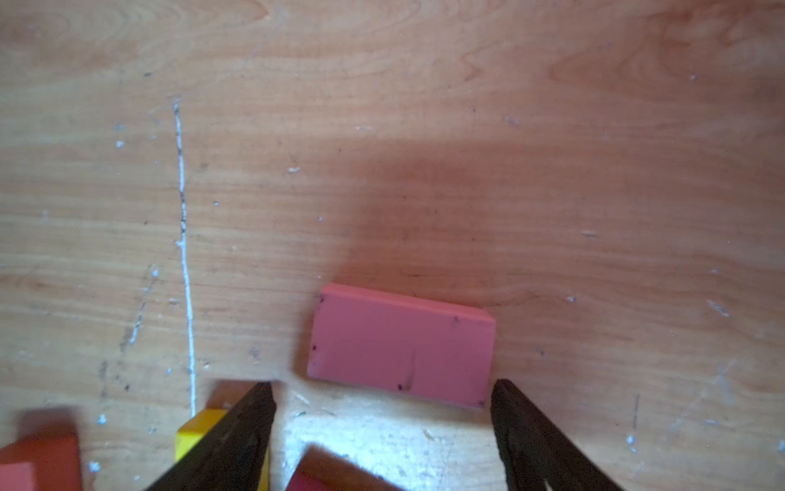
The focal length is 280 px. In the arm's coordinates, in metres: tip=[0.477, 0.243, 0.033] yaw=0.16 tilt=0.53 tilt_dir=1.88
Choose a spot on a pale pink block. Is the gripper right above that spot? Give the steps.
Pale pink block: pixel (391, 341)
Spot straight below the gripper: (386, 398)
Gap right in the image ~ 0.002 m
Gap up in the image ~ 0.019 m
Image right, in the arm's axes = (cos(yaw), sin(yaw)) = (cos(0.16), sin(0.16)) = (0.987, 0.159)
Image up, in the arm's axes = (-sin(yaw), cos(yaw)) = (-0.159, 0.987)
Move = gap right * image right + gap up * image up = 0.002 * (0.987, 0.159) + 0.019 * (-0.159, 0.987) = (-0.001, 0.019) m
Goal = tip + move = (0.477, 0.243) + (-0.001, 0.019) = (0.476, 0.262) m
Length of the move = sqrt((-0.001)**2 + 0.019**2) = 0.019 m
Lined up (within 0.02 m)? 0.019 < 0.02, so yes
